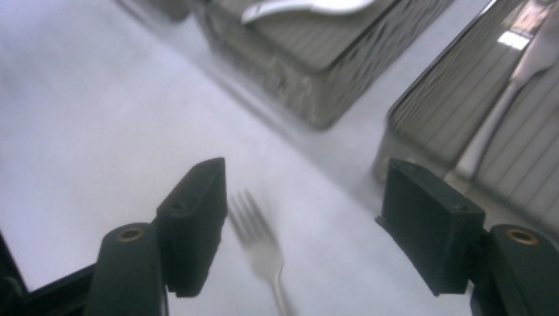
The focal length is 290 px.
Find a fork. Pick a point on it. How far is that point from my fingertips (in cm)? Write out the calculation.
Where the fingertips would meet: at (301, 174), depth: about 11.2 cm
Fork: at (261, 246), depth: about 20.6 cm
Forward = object depth - fingertip depth = 20.6 - 11.2 = 9.4 cm
Right of the fingertips: about -2.1 cm
Down from the fingertips: about 5.7 cm
Total distance = sqrt(forward^2 + right^2 + down^2) = sqrt(9.4^2 + (-2.1)^2 + 5.7^2) = 11.2 cm
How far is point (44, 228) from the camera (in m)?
0.24
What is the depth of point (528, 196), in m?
0.19
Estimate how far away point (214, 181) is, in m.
0.09
